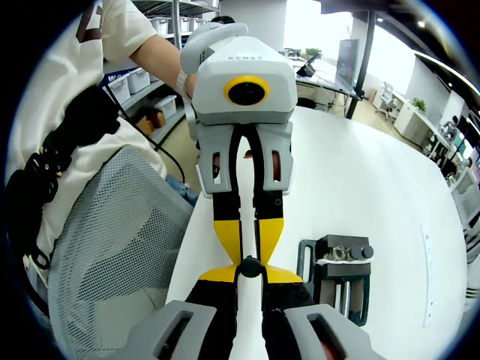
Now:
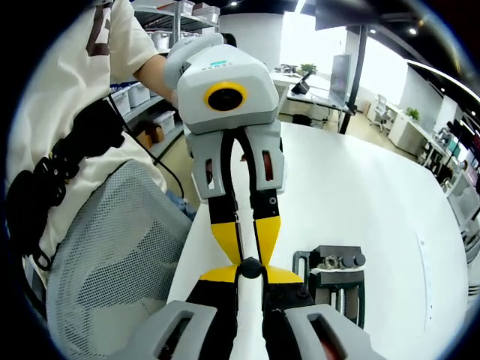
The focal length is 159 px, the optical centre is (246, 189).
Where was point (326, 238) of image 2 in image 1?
[334, 227]
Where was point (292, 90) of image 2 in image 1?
[298, 72]
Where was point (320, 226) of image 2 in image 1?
[327, 214]
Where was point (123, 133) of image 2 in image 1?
[119, 118]
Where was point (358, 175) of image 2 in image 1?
[366, 162]
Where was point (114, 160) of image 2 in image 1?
[109, 148]
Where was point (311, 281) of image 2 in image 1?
[317, 272]
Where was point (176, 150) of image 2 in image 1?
[178, 135]
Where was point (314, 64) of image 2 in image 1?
[319, 49]
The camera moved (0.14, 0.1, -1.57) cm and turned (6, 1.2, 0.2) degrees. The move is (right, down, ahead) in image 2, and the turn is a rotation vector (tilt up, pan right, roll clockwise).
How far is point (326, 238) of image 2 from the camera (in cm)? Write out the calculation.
Same point in image 1: (334, 227)
Lens distortion: too large to triangulate
Depth ≈ 25.8 cm
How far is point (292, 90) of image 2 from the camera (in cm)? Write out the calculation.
Same point in image 1: (298, 72)
Lens distortion: too large to triangulate
Depth ≈ 59.1 cm
